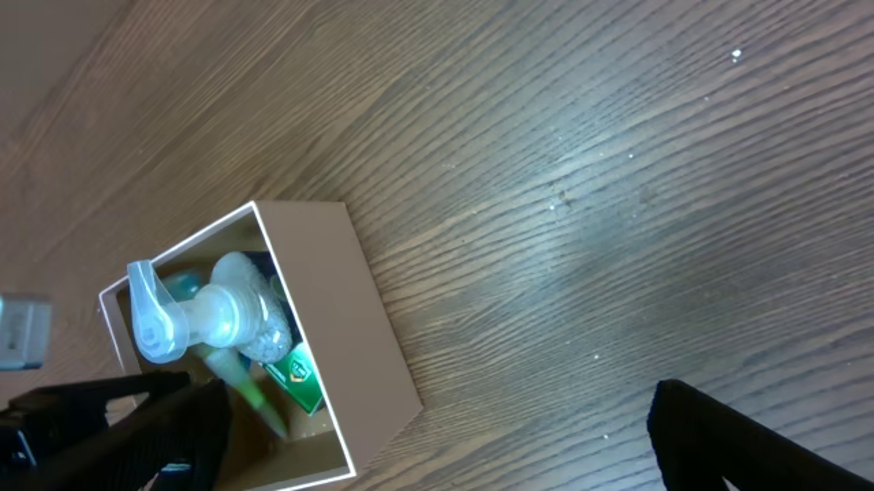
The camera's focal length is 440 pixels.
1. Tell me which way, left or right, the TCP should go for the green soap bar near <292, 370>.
From what I can see, left.
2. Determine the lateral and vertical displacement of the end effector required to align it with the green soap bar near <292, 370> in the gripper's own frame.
The gripper should go 0.121 meters to the left and 0.183 meters down.
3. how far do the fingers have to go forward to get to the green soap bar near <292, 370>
0.225 meters from the fingertips.
